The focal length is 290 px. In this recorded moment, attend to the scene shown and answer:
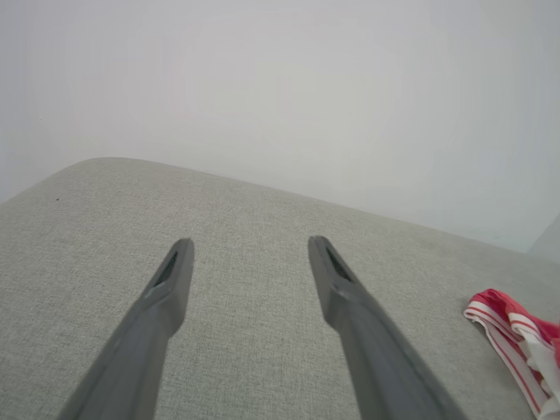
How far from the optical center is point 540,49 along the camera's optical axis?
1.812ft

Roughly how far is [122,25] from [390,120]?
1.811 feet

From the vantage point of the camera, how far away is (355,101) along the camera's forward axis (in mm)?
585

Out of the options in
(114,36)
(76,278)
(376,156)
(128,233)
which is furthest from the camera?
(376,156)

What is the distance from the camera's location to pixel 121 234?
29.7 centimetres

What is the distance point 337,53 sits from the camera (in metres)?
0.539

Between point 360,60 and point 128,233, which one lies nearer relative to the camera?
point 128,233

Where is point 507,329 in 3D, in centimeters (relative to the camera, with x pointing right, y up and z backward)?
(22.8, -12.0, -30.7)

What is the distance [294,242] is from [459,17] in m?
0.514

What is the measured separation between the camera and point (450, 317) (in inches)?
12.25

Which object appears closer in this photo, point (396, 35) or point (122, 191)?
point (122, 191)

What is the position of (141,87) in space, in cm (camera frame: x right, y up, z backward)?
(-27.9, 24.8, -55.0)

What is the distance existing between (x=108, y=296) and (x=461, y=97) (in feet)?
2.240

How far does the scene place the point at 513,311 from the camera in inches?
11.41

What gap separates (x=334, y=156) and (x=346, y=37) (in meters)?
0.226

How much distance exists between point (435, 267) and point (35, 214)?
0.490m

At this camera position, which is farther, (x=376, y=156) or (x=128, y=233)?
(x=376, y=156)

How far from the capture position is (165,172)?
465 millimetres

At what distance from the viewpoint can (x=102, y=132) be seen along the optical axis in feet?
1.944

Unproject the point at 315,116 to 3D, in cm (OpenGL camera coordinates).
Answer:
(7.2, 19.2, -59.5)

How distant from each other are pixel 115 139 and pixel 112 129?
0.072ft

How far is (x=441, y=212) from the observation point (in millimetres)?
720

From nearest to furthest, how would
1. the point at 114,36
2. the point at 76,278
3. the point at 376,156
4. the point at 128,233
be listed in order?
the point at 76,278, the point at 128,233, the point at 114,36, the point at 376,156
